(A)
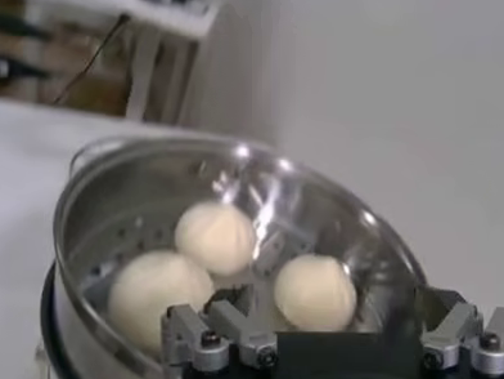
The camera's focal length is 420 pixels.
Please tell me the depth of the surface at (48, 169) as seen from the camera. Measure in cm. ~66.9 centimeters
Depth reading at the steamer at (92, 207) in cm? ~35.7 centimeters
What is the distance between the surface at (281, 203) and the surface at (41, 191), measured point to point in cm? ~36.8 centimeters
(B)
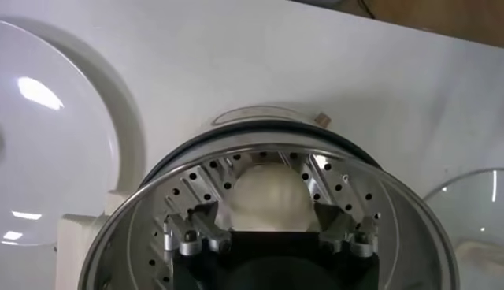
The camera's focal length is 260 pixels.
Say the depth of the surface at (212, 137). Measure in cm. ~20.4 centimeters
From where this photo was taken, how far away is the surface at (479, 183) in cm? ~41.5 centimeters
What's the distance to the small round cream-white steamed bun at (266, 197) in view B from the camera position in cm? ~22.9 centimeters
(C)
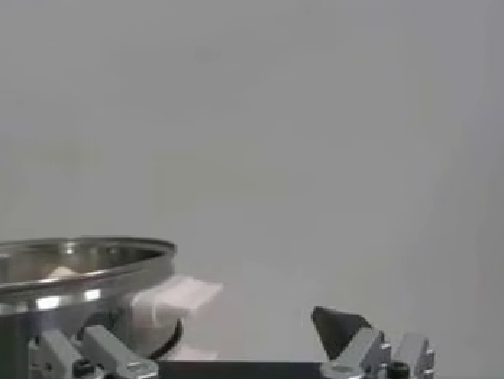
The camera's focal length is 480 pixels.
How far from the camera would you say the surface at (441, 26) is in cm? ~64.8 centimeters
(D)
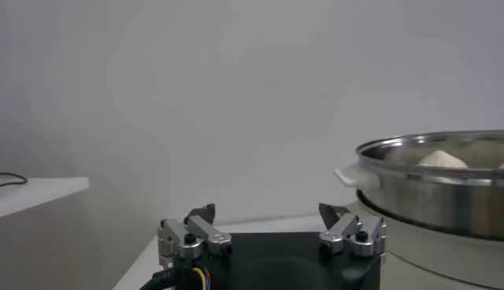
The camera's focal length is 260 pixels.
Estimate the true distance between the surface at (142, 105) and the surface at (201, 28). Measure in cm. ~24.8 centimeters
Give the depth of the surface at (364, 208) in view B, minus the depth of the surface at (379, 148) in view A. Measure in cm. -43.5 centimeters
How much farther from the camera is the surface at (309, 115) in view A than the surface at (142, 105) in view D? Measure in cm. 23.4 centimeters
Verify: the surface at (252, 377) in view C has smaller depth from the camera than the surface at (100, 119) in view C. yes
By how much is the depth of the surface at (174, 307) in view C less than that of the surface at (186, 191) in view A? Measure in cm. 10.3 centimeters
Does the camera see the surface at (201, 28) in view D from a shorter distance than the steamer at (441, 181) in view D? no
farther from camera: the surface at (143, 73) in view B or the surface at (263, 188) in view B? the surface at (143, 73) in view B
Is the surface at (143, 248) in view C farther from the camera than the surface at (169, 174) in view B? yes
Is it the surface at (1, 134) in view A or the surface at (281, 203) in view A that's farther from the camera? the surface at (1, 134) in view A
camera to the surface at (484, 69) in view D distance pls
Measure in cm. ~66.5 centimeters
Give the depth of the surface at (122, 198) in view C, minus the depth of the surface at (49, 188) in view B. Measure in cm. 32.3 centimeters
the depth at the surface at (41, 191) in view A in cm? ~62.8 centimeters
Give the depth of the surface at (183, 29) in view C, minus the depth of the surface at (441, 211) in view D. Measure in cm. 42.4 centimeters
